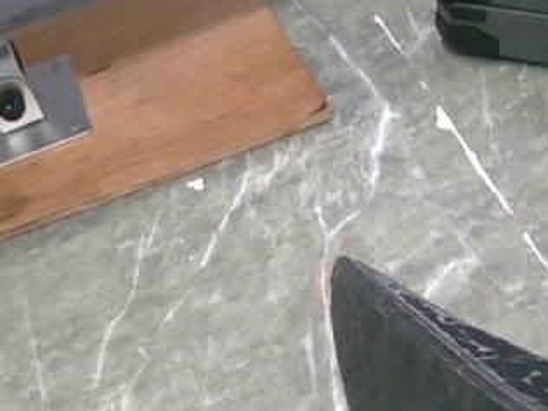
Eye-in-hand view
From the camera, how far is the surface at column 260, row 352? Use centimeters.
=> Around 45.6 centimeters.
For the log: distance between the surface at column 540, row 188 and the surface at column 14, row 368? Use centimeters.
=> 35.4 centimeters or so.
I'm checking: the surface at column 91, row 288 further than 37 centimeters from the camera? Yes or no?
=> Yes
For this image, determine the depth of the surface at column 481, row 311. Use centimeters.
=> Estimated at 45.8 centimeters.
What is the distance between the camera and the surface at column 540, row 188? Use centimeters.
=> Estimated at 50.4 centimeters.
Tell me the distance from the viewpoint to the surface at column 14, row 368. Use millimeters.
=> I'd estimate 466 millimeters.
